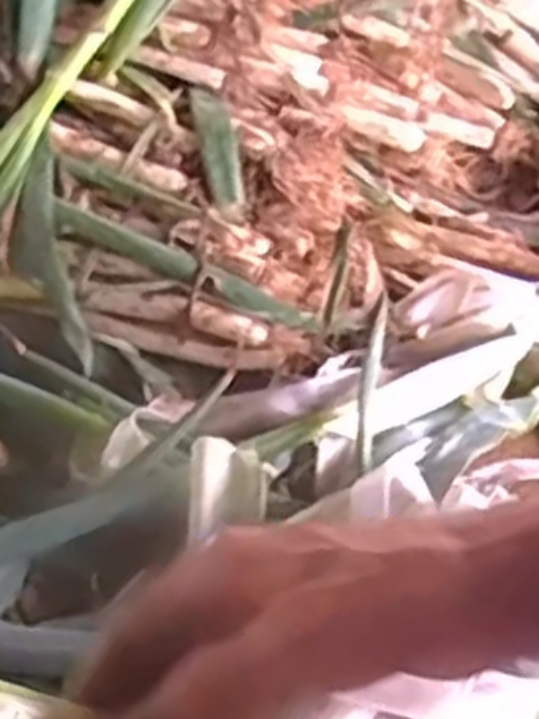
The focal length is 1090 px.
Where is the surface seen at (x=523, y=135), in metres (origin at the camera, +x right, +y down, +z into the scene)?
(0.287, -0.254, 1.293)

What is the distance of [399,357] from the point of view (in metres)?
1.064

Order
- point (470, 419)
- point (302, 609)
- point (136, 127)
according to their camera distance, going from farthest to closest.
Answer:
point (136, 127) > point (470, 419) > point (302, 609)

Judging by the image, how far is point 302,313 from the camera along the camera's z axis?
105.0 cm

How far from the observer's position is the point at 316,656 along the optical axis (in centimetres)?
30.8

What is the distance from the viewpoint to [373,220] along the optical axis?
1149 mm

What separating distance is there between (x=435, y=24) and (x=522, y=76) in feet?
0.543

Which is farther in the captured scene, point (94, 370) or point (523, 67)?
point (523, 67)

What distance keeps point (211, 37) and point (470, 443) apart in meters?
0.483

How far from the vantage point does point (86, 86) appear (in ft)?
3.560

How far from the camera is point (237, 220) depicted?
1.077 m

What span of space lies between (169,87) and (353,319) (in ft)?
0.980

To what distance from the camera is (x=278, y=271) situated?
105.3 cm

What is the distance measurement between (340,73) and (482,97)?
18.5 centimetres

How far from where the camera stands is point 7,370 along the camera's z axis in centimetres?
104.1

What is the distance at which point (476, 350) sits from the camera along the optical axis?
1043mm

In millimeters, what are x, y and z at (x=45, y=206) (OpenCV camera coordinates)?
(-220, -150, 1059)

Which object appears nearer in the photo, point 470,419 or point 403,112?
point 470,419

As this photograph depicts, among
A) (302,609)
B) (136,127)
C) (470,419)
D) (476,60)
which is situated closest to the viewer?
(302,609)

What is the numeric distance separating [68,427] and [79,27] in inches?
16.58

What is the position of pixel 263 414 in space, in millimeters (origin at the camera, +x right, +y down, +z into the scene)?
(-6, 52, 1011)

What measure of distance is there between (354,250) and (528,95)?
36.6 cm

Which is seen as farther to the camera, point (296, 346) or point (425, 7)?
point (425, 7)
